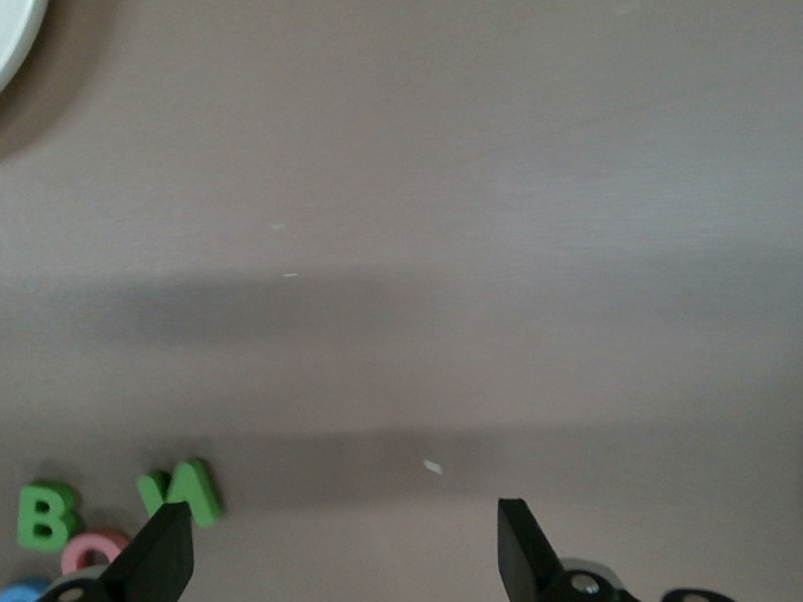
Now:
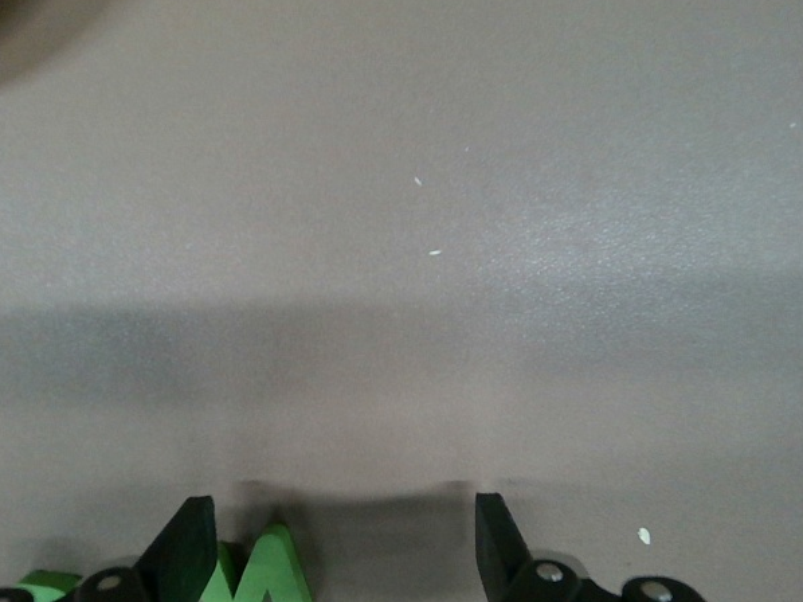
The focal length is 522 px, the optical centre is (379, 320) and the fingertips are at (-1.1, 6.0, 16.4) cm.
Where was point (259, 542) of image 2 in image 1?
[180, 469]
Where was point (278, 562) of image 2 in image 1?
[193, 482]
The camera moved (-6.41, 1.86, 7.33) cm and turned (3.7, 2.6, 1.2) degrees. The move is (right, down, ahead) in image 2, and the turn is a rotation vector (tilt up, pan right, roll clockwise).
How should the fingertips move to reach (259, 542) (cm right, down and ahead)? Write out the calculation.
Same point in image 1: (180, 469)
Lens distortion: small
Corrected for the turn = (180, 469) rotated by (-3.7, -2.6, -1.2) degrees = (151, 514)
Disparity in x = 151 - 259 = -108 px
Pixels from centre = 151 - 379 = -228 px
Depth = (focal length × move right - pixels from centre × move ahead) / disparity = (522 × (-6.41) - (-228) × 7.33) / (-108) = (-3346.02 - (-1671.24)) / (-108) = -1674.78 / (-108) = 15.5 cm
Right of the camera = (x - centre x) × depth / focal length = (259 - 379) × 15.5 / 522 = -3.6 cm
Down from the camera = (y - centre y) × depth / focal length = (542 - 320) × 15.5 / 522 = 6.6 cm
From the fingertips = (right, down, depth) - fingertips = (-3.6, 6.6, 15.5) - (-1.1, 6.0, 16.4) = (-2.5, 0.6, -0.9) cm
If I closed now, would that point be between the fingertips? maybe
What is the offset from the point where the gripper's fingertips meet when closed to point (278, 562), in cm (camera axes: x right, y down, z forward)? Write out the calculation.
Same point in image 1: (193, 482)
Lens distortion: small
Corrected for the turn = (193, 482) rotated by (-3.7, -2.6, -1.2) degrees = (165, 527)
Disparity in x = 165 - 278 = -113 px
Pixels from centre = 165 - 379 = -214 px
Depth = (focal length × move right - pixels from centre × move ahead) / disparity = (522 × (-6.41) - (-214) × 7.33) / (-113) = (-3346.02 - (-1568.62)) / (-113) = -1777.4 / (-113) = 15.7 cm
Right of the camera = (x - centre x) × depth / focal length = (278 - 379) × 15.7 / 522 = -3.0 cm
Down from the camera = (y - centre y) × depth / focal length = (562 - 320) × 15.7 / 522 = 7.3 cm
From the fingertips = (right, down, depth) - fingertips = (-3.0, 7.3, 15.7) - (-1.1, 6.0, 16.4) = (-1.9, 1.3, -0.7) cm
If I closed now, would that point be between the fingertips? maybe
